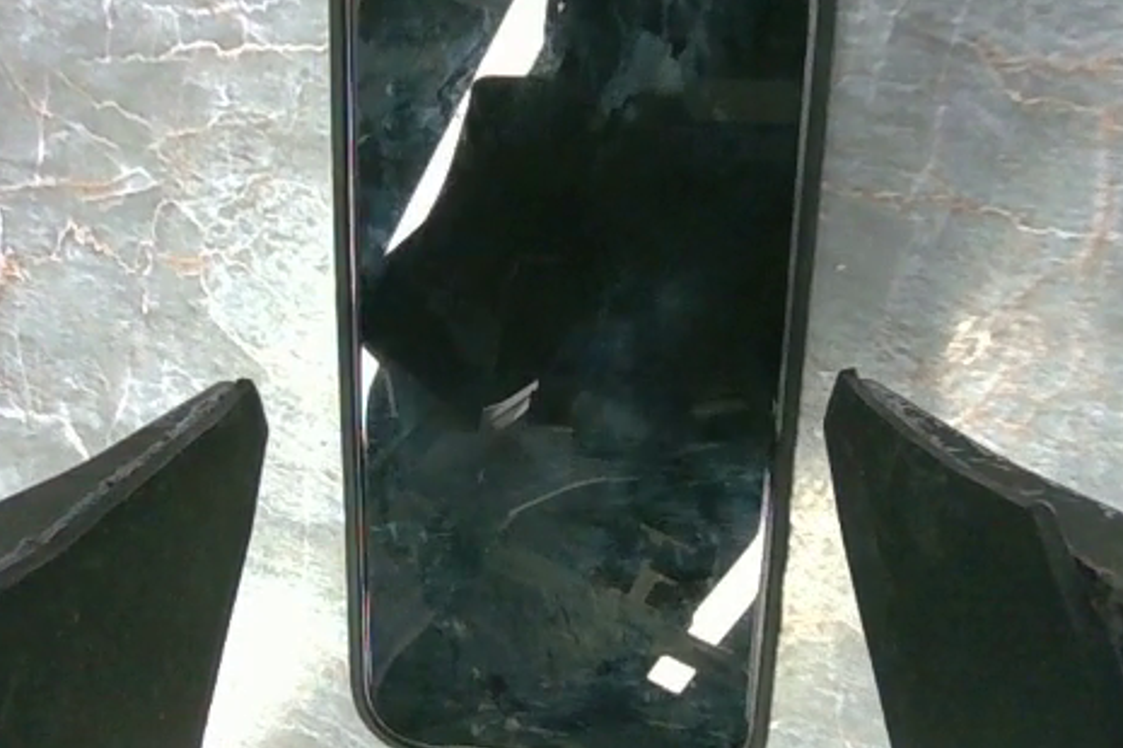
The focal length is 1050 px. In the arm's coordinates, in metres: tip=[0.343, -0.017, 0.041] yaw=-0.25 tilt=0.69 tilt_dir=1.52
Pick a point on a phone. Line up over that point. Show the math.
Phone: pixel (583, 34)
Where the gripper would land: (572, 361)
Offset right in the picture: about 0.002 m
Offset up in the picture: about 0.053 m
Picture right, in the arm's axes = (cos(yaw), sin(yaw)) = (cos(-0.25), sin(-0.25)) = (0.969, -0.247)
Picture up, in the arm's axes = (-sin(yaw), cos(yaw)) = (0.247, 0.969)
Move = offset right * picture right + offset up * picture up = 0.002 * (0.969, -0.247) + 0.053 * (0.247, 0.969) = (0.015, 0.051) m
Goal = tip + move = (0.343, -0.017) + (0.015, 0.051) = (0.358, 0.034) m
Distance to move = sqrt(0.015^2 + 0.051^2) = 0.053 m
Already lined up (within 0.02 m)? 0.053 >= 0.02, so no
